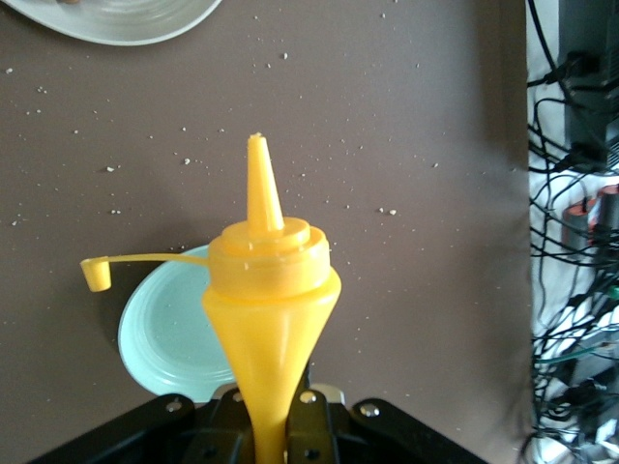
Find the depth of the yellow squeeze bottle seen at (270, 291). (in centimetres) A rough figure will do. Answer in JSON.
Answer:
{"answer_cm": 11}
Okay, point (293, 206) versus point (14, 206): which one's closer to the camera? Answer in JSON.
Answer:
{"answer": "point (14, 206)"}
Answer this for the image: point (132, 130) closer to the camera than the mint-green plate seen at (164, 330)? Answer in JSON.
Answer:
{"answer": true}
